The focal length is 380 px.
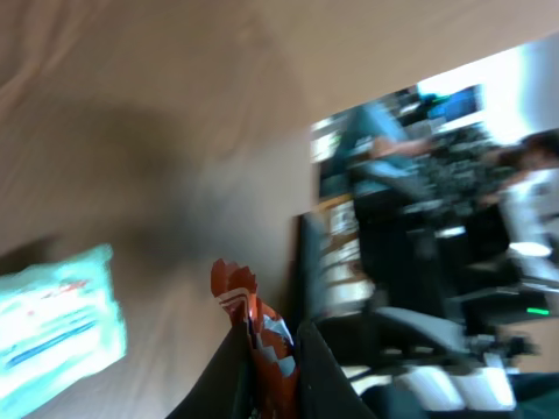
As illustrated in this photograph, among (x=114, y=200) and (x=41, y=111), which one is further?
(x=114, y=200)

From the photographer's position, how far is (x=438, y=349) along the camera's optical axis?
254mm

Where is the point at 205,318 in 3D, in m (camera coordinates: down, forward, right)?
(0.104, 0.359, -0.071)

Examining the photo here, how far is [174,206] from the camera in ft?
1.184

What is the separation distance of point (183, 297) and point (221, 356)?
28.2 cm

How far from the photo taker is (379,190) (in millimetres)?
308

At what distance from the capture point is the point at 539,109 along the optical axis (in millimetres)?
3106

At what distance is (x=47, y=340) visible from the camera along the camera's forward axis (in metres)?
0.199

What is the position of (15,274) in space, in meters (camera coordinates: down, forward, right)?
(0.035, 0.197, -0.142)

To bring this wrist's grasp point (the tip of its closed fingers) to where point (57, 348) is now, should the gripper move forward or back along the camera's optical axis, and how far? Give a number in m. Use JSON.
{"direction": "forward", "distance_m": 0.108}

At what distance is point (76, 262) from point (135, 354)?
3.83 inches

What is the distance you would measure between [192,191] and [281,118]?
0.330m

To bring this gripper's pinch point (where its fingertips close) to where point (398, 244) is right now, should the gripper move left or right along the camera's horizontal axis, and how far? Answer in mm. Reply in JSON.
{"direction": "right", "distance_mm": 104}

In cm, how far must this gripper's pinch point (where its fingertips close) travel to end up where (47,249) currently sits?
20.6

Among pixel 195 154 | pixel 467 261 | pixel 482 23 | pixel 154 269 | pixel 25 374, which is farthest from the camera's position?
pixel 482 23

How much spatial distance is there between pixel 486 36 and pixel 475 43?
20 millimetres

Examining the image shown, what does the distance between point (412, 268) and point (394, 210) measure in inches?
2.06

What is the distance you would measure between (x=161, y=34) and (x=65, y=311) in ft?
1.070

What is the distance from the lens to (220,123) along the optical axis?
18.99 inches

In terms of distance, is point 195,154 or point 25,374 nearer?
point 25,374

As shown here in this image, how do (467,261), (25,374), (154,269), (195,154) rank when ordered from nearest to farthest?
(25,374)
(467,261)
(154,269)
(195,154)

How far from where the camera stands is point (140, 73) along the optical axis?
0.367m

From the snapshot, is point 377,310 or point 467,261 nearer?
point 377,310

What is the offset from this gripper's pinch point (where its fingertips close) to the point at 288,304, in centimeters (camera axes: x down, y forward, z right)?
(9.6, 42.4, 1.6)

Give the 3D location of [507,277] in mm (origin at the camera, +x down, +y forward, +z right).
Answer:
(47, 264, 157)

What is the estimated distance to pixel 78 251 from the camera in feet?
0.850

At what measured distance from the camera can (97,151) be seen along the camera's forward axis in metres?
0.296
